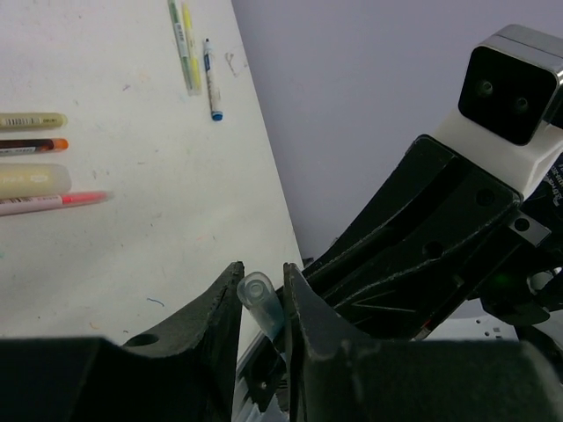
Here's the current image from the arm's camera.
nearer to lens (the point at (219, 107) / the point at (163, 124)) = the point at (163, 124)
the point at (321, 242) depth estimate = 79.4 centimeters
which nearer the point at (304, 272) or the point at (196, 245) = the point at (304, 272)
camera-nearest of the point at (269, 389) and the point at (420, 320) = the point at (420, 320)
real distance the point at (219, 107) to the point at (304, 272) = 43.0 centimeters
